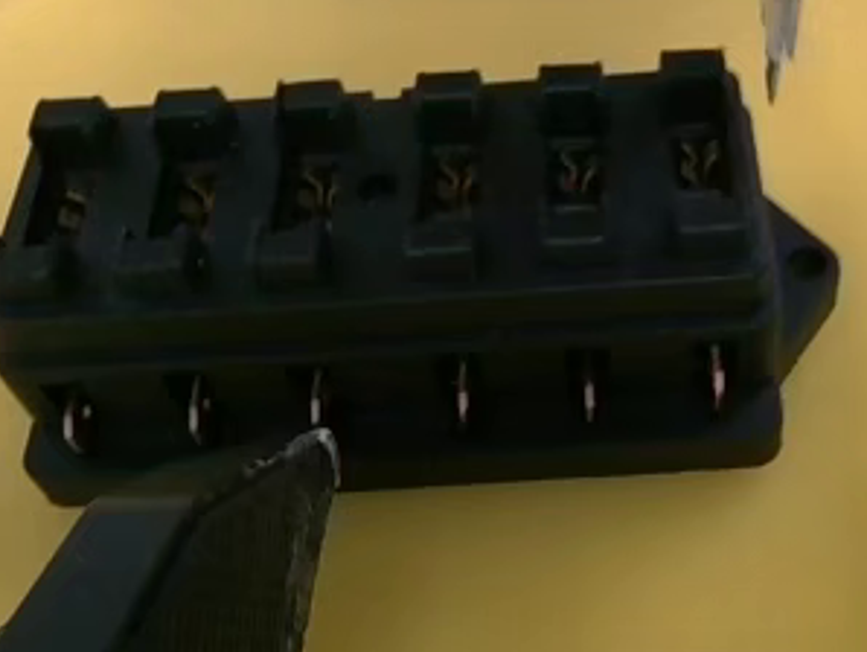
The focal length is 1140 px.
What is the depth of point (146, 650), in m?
0.066
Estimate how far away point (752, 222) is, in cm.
12.6
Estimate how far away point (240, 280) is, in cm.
12.8
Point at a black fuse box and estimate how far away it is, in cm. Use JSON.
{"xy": [542, 275], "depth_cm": 12.5}
